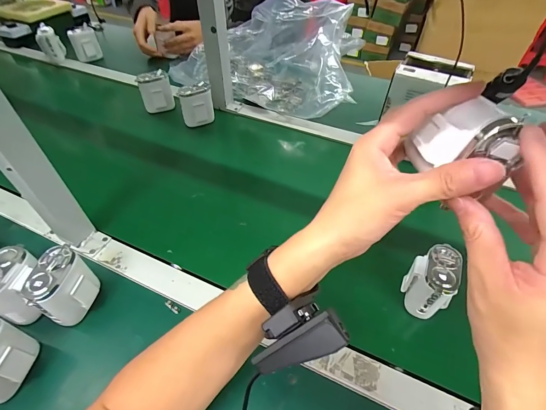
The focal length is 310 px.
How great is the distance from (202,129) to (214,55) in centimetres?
16.2

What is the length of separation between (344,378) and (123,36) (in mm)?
1401

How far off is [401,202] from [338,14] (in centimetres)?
63.4

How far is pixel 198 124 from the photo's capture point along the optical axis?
27.04 inches

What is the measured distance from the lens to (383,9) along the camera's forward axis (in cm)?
231.2

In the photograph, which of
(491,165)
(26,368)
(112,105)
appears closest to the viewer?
(491,165)

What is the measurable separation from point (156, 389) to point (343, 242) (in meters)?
0.195

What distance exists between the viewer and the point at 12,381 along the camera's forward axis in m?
0.328

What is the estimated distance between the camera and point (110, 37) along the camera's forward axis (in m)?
1.161

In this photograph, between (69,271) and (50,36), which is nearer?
(69,271)

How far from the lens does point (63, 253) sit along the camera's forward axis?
36.1 cm

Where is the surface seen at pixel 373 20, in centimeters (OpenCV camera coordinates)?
(76.5, -140.2, 233.1)

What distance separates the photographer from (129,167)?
55.4 centimetres

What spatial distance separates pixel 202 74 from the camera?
0.771 meters

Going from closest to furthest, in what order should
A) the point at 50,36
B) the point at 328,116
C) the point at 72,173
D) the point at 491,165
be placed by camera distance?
the point at 491,165, the point at 72,173, the point at 328,116, the point at 50,36

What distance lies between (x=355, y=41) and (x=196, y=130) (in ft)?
1.429

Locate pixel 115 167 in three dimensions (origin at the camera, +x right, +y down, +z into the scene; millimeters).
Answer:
(-267, -63, 518)

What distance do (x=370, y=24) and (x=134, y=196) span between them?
2.517 meters

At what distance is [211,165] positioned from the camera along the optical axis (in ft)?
2.550

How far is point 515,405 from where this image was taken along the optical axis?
0.190m

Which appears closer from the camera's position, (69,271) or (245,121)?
(69,271)

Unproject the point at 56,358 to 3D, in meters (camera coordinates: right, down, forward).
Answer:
(-0.260, 0.185, 0.368)

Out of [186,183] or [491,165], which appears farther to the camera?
[186,183]
